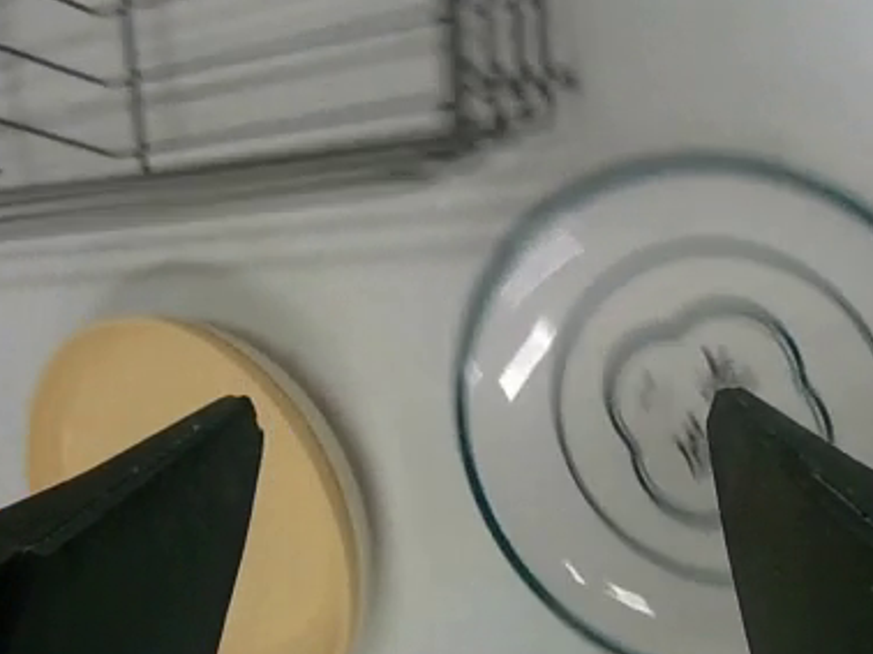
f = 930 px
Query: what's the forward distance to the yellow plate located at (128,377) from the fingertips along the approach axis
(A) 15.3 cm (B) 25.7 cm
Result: A
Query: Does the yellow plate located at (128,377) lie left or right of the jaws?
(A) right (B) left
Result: B
